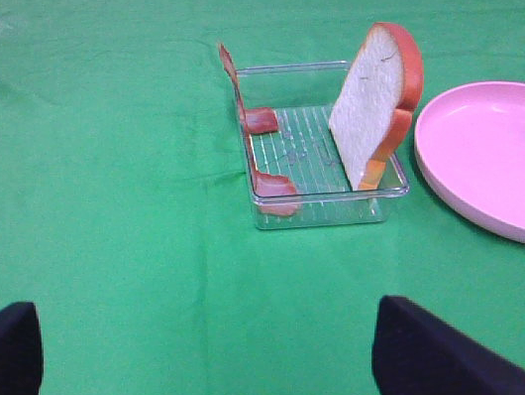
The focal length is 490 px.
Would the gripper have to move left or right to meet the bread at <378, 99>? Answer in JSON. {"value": "right"}
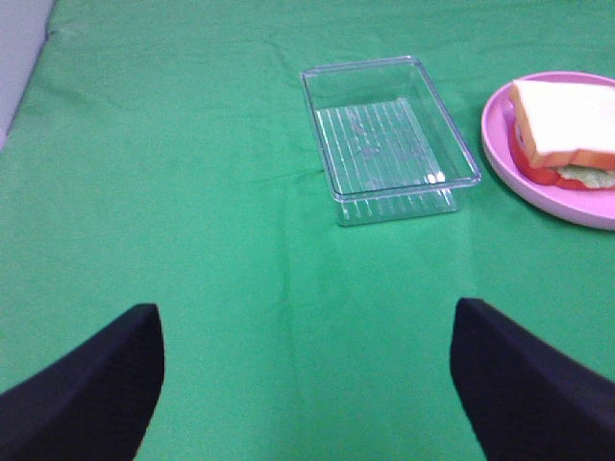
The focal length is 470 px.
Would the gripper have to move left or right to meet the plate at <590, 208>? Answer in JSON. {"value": "right"}
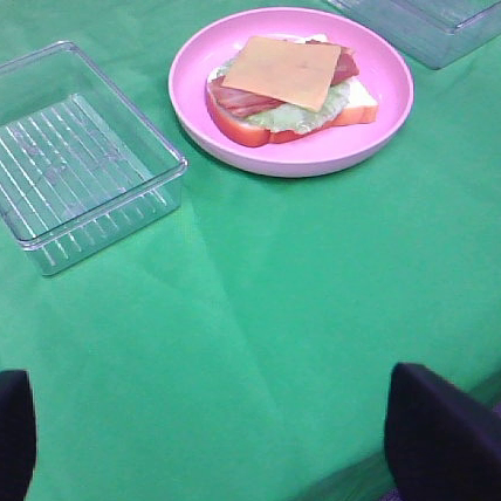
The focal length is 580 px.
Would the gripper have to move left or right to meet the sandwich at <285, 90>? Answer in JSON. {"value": "right"}
